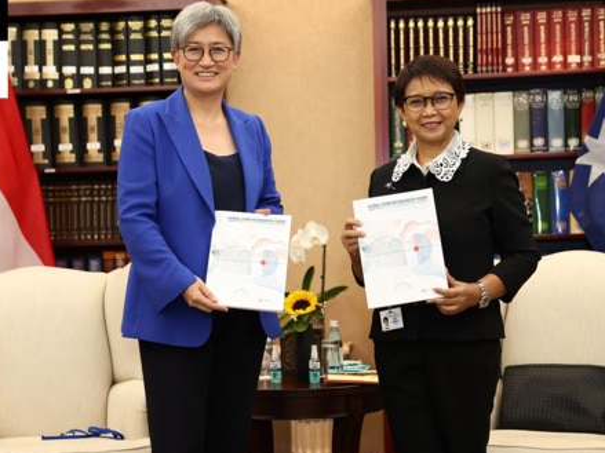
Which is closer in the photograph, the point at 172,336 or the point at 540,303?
the point at 172,336

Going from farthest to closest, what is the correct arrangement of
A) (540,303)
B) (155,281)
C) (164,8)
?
(164,8)
(540,303)
(155,281)

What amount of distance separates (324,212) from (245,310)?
2.73 metres

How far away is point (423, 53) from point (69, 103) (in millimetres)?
1645

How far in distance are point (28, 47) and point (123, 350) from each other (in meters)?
1.71

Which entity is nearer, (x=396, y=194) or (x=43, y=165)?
(x=396, y=194)

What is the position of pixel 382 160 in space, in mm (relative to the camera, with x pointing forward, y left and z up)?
(4822, -355, 294)

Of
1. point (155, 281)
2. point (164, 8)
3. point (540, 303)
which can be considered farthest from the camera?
point (164, 8)

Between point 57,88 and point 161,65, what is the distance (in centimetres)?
50

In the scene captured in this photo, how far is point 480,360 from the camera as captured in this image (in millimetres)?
2524

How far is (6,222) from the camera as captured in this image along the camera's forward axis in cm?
478

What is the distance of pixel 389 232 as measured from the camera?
2.62 meters

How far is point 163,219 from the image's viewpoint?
2545 millimetres

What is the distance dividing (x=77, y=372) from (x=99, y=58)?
5.39 feet

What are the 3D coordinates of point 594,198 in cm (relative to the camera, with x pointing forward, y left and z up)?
(467, -125, 12)

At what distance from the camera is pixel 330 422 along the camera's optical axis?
14.6 ft

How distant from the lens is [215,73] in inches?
102

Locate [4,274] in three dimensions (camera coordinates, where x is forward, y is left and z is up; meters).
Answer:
(4.25, 1.17, -0.19)

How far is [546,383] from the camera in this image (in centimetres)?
383

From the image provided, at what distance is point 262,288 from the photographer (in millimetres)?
2543

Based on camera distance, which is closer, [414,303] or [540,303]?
[414,303]

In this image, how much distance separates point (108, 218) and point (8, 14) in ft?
3.43

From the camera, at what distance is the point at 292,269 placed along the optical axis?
17.3 ft
